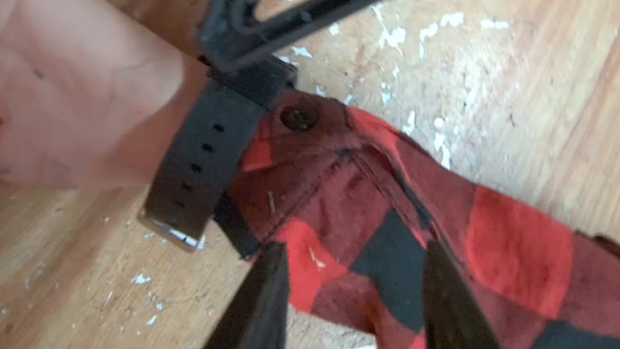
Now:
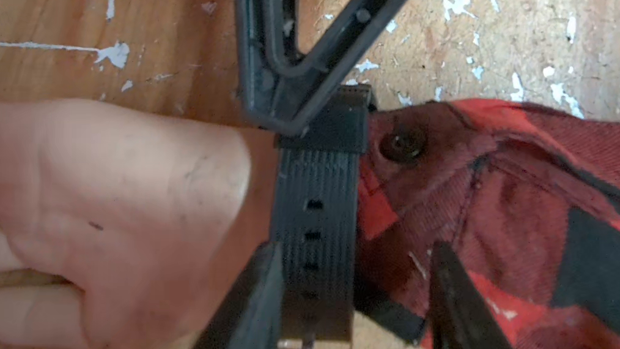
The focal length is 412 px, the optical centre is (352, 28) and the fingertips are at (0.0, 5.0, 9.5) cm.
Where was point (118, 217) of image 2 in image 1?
[61, 75]
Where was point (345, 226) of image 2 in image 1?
[233, 152]
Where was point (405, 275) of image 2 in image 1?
[259, 207]
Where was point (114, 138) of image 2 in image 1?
[83, 14]
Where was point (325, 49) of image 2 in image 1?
[271, 26]
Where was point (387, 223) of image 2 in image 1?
[262, 164]
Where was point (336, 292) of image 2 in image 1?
[207, 194]
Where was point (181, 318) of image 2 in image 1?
[76, 173]
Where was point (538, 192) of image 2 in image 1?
[374, 190]
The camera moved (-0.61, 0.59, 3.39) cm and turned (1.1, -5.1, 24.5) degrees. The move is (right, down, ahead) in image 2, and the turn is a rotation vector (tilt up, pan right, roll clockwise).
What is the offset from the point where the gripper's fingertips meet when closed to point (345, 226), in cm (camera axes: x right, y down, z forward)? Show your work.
Same point in image 1: (233, 152)
Lens distortion: small, but non-square pixels can throw off triangulation
Depth: about 10.4 cm
Right of the camera: about -0.2 cm
Down from the camera: about 4.7 cm
Offset = (right, down, depth) - fingertips = (-0.2, 4.7, 10.4) - (0.0, 5.0, 9.5) = (-0.2, -0.3, 0.9) cm
If I closed now, would that point be between the fingertips? maybe
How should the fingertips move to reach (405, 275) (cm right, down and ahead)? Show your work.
Same point in image 1: (259, 207)
Lens distortion: small
Corrected for the turn = (259, 207) rotated by (-1.1, 5.1, -24.5) degrees = (379, 230)
Shift in y = 230 - 275 = -45 px
Pixels from centre = 230 - 28 = 202 px
Depth = (focal length * move down - pixels from centre * move ahead) / shift = (412 * 0.59 - 202 * 3.39) / (-45) = (243.08 - 684.78) / (-45) = -441.7 / (-45) = 9.8 cm
Right of the camera: about 1.3 cm
Down from the camera: about 5.5 cm
Offset = (right, down, depth) - fingertips = (1.3, 5.5, 9.8) - (0.0, 5.0, 9.5) = (1.3, 0.5, 0.3) cm
If I closed now, would that point be between the fingertips? yes
